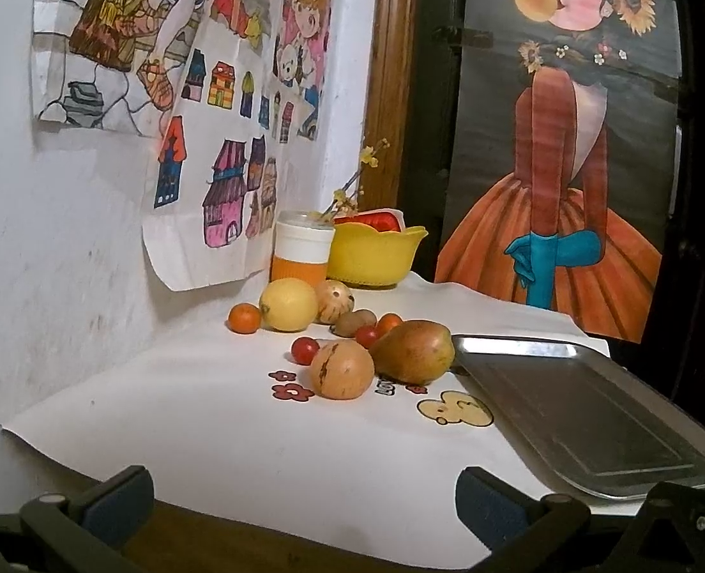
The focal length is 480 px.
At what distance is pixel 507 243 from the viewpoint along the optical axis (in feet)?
3.661

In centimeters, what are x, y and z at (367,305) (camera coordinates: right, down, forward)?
(2.1, 2.6, 67.5)

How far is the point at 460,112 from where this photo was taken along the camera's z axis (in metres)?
1.074

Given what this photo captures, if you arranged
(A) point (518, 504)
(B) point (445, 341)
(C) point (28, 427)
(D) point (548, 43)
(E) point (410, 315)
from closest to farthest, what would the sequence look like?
(A) point (518, 504) < (C) point (28, 427) < (B) point (445, 341) < (E) point (410, 315) < (D) point (548, 43)

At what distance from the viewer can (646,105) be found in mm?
1005

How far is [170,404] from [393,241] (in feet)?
1.626

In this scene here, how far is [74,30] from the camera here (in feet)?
0.750

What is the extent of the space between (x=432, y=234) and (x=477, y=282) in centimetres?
16.3

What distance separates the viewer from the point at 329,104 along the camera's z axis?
88.4 centimetres

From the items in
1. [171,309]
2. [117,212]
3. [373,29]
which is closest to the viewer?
[117,212]

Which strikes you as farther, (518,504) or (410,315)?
(410,315)

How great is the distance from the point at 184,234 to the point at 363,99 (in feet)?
1.973

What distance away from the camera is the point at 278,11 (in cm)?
54.5

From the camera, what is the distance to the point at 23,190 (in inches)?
8.78

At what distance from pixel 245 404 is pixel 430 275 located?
89.7cm

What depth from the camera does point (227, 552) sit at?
0.621 feet

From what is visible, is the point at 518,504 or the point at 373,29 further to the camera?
the point at 373,29

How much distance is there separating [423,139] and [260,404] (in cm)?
92.9

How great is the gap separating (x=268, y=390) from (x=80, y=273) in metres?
0.161

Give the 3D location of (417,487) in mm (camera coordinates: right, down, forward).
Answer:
(37, 108, 241)

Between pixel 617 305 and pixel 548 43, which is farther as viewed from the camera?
pixel 617 305

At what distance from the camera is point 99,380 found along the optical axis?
29.3 cm

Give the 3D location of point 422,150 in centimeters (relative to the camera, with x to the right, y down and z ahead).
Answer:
(17.1, -32.9, 110.2)
